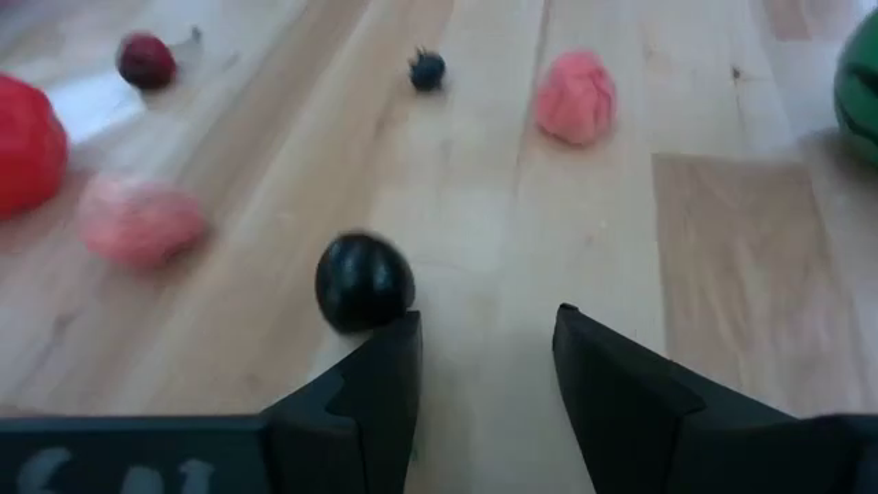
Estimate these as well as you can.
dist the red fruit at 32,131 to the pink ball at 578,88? 177 mm.
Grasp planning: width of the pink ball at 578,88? 26 mm.
